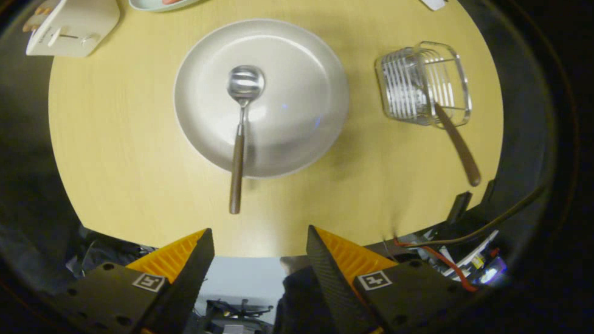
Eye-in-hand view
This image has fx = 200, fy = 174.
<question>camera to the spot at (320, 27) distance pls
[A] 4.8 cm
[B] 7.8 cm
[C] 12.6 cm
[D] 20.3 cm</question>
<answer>D</answer>
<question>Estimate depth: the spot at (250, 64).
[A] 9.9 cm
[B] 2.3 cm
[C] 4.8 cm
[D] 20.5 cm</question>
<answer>D</answer>
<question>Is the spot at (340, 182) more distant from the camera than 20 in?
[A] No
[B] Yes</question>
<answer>A</answer>
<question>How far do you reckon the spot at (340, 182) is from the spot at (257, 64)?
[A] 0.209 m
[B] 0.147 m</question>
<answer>A</answer>
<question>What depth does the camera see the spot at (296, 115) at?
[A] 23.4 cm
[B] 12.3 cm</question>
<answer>A</answer>
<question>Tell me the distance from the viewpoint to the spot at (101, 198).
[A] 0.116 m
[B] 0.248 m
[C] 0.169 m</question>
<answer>B</answer>
